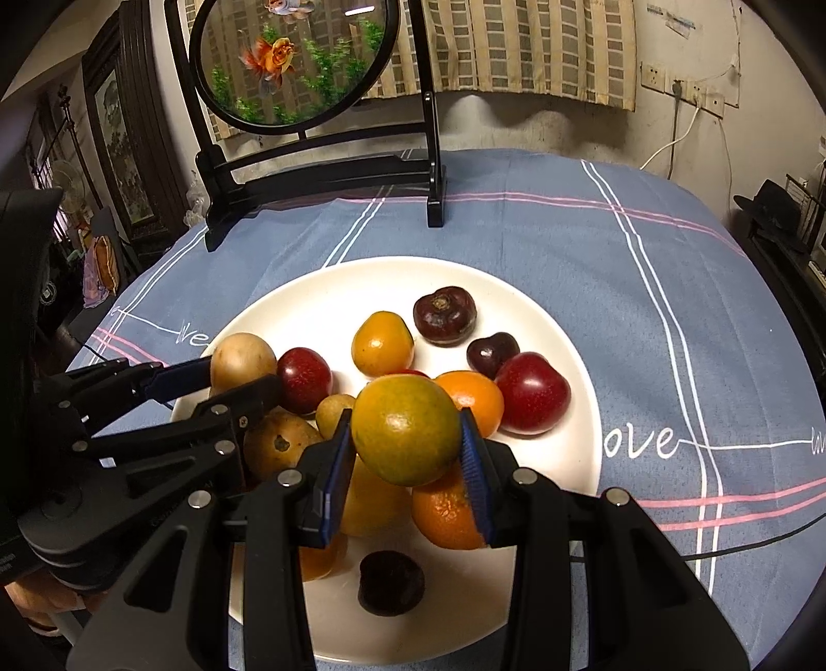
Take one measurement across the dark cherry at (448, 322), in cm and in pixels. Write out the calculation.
Actual size ≈ 3.8 cm
Opposite edges: (435, 292), (457, 343)
Size in the image = sqrt((457 - 435)^2 + (343 - 292)^2) = 56 px
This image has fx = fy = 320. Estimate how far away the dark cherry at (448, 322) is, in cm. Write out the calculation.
Distance from the camera = focal length * actual size / size in the image = 320 * 3.8 / 56 = 21.7 cm
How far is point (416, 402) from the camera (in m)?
0.098
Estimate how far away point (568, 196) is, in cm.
32.8
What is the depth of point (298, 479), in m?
0.074
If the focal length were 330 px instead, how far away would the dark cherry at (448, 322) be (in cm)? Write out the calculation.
Distance from the camera = focal length * actual size / size in the image = 330 * 3.8 / 56 = 22.4 cm
